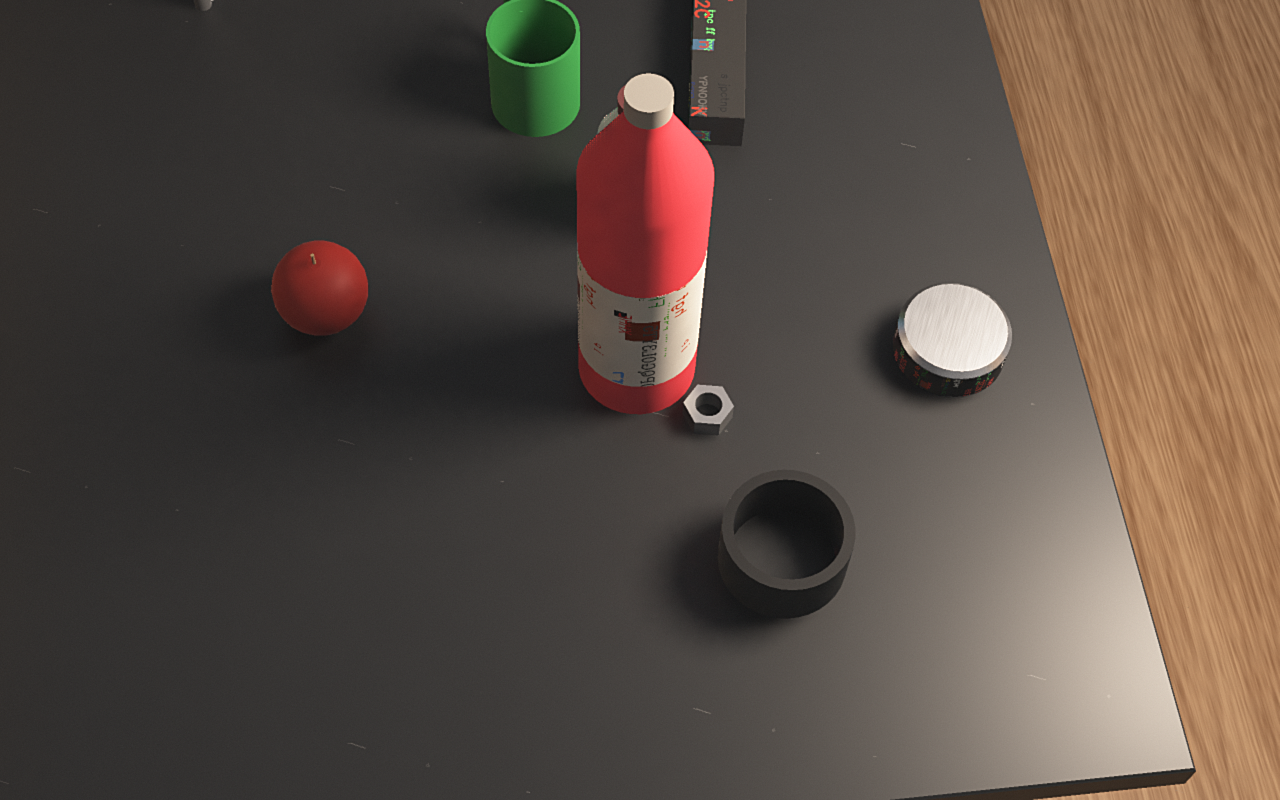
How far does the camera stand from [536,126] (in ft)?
4.665

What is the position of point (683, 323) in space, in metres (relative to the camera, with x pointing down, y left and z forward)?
(-0.053, -0.030, 1.218)

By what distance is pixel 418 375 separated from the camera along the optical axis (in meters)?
1.316

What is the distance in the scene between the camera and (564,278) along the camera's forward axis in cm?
136.4

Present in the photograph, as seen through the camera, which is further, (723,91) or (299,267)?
(723,91)

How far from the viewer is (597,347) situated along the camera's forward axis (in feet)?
4.084

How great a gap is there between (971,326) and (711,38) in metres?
0.334

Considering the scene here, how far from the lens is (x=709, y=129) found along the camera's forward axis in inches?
55.74

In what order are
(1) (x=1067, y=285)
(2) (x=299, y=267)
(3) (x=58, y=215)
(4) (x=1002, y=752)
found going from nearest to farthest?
1. (4) (x=1002, y=752)
2. (2) (x=299, y=267)
3. (3) (x=58, y=215)
4. (1) (x=1067, y=285)

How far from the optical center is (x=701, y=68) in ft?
4.679

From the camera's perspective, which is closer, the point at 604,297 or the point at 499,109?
the point at 604,297

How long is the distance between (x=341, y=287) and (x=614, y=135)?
296 millimetres

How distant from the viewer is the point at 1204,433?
2.209 m

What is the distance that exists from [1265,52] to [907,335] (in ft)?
4.871

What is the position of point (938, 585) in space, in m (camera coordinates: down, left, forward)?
(0.131, -0.210, 1.240)

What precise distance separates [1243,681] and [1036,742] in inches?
38.06

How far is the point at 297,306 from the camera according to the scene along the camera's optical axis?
128.4 centimetres
